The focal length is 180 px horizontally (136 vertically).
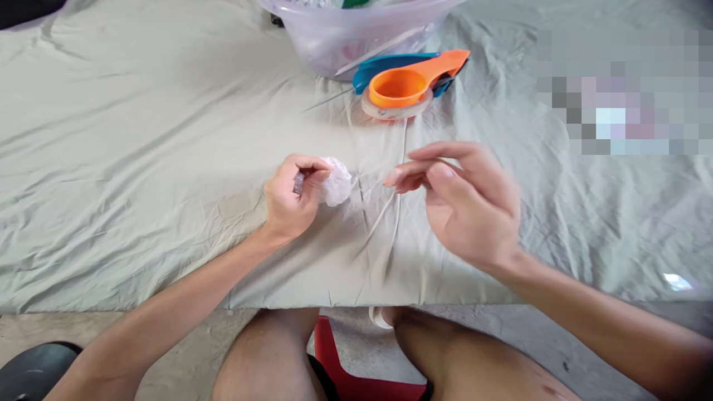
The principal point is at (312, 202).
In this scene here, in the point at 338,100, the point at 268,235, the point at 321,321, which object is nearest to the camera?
the point at 268,235

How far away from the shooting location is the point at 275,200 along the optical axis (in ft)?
0.596

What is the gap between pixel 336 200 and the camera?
0.214 meters

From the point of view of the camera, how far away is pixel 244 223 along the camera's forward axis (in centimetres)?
26.9

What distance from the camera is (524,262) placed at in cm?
13.9

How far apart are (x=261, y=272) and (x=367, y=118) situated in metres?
0.363

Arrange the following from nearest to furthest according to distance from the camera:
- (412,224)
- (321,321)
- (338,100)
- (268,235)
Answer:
(268,235)
(412,224)
(338,100)
(321,321)

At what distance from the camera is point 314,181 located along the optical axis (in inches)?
7.53

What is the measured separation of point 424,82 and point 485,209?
26.9 centimetres

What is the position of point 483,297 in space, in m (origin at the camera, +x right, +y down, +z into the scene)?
(0.208, 0.154, 0.214)

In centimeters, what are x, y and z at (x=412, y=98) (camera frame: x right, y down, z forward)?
(14.2, -19.3, 24.8)

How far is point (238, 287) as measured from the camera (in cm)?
24.0

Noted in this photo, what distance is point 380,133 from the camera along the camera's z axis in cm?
29.0

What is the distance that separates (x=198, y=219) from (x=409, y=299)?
1.095 feet

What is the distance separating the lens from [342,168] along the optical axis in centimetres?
22.5

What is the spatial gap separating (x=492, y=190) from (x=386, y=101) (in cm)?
21.9

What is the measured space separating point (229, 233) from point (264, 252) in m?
0.089

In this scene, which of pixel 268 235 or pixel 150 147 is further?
pixel 150 147

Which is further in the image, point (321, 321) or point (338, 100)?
point (321, 321)

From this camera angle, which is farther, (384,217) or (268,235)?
(384,217)

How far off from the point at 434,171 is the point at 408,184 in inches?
1.35

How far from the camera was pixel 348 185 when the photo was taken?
8.67 inches

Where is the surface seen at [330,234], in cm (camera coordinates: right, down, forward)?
(2.6, 6.2, 25.0)
